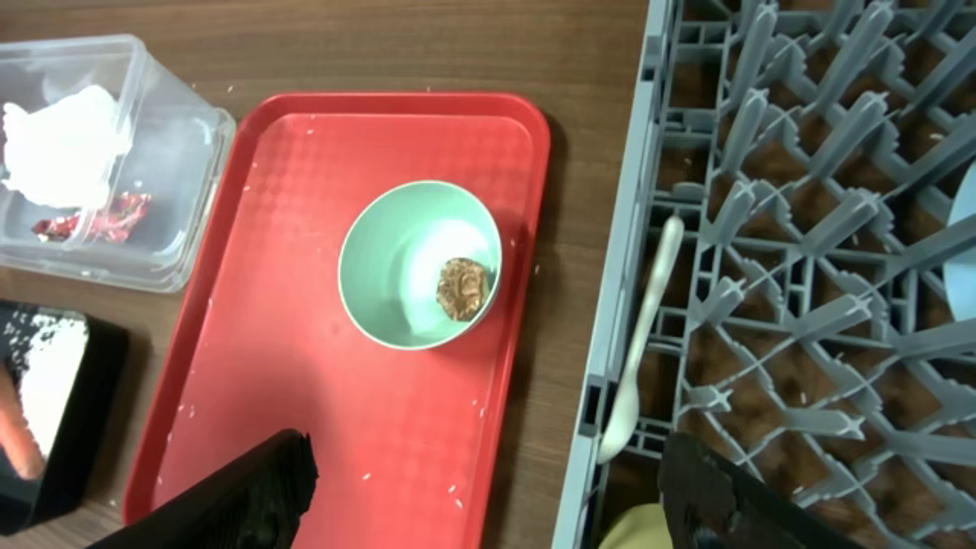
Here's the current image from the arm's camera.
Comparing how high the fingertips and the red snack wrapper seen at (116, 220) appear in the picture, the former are lower.
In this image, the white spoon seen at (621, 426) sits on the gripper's right.
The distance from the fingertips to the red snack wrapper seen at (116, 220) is 43 centimetres.
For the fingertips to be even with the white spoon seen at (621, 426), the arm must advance 14 centimetres.
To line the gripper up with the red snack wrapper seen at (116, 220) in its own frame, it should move 30 centimetres left and 5 centimetres down.
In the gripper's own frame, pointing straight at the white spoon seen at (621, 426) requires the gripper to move down.
